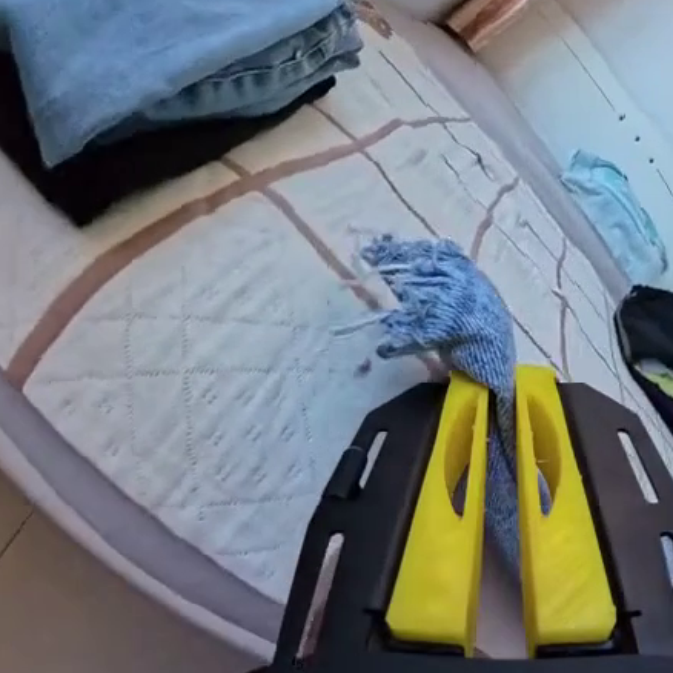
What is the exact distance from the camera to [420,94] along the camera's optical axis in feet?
2.44

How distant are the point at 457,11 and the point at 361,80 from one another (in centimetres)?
155.9

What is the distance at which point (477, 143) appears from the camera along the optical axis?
825mm

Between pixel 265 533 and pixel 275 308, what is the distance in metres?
0.12

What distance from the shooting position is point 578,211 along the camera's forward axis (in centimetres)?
147.7

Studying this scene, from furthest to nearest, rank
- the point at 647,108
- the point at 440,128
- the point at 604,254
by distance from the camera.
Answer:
the point at 647,108 → the point at 604,254 → the point at 440,128

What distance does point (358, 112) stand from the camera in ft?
1.63

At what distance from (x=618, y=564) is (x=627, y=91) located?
8.085 ft

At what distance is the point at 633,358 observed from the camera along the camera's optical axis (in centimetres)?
71.6

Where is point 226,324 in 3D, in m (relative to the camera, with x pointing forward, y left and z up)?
(0.231, 0.059, 0.006)

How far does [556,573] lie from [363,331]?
0.750 ft

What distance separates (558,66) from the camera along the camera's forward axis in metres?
1.73

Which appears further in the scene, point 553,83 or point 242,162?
point 553,83

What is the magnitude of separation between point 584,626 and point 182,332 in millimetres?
210

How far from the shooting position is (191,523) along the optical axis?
20.4 centimetres

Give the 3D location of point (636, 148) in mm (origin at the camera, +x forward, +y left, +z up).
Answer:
(1742, -1472, 1042)

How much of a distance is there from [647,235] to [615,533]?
223.0 centimetres

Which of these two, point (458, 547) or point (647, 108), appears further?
point (647, 108)

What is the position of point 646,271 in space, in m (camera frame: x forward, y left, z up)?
(1.640, -1.417, 0.343)

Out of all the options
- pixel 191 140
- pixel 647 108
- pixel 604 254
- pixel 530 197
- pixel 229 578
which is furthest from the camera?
pixel 647 108

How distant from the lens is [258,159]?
1.029ft

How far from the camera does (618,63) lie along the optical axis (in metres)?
1.60

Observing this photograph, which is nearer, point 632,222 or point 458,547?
point 458,547
